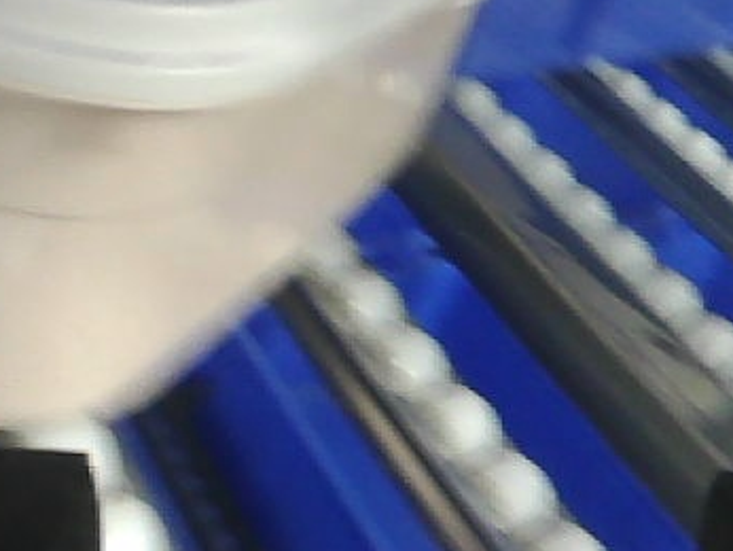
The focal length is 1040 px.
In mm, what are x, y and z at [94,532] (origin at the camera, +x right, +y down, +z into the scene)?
(-31, 29, 120)

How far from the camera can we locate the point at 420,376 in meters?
0.550

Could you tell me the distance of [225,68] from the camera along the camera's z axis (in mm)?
220

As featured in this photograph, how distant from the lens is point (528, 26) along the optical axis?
63.9 centimetres

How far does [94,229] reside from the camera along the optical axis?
0.873ft

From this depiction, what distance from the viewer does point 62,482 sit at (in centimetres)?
11.5

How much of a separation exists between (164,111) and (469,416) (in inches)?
12.46

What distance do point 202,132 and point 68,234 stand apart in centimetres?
5.1

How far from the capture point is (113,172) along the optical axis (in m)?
0.245

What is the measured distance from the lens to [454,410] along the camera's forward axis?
509mm

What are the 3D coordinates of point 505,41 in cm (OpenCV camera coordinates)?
(8.4, -14.1, 63.9)

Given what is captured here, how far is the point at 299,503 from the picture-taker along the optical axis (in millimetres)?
799

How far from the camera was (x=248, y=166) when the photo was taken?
0.277 metres

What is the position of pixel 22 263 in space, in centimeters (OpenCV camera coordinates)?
(-8.9, -0.3, 27.5)
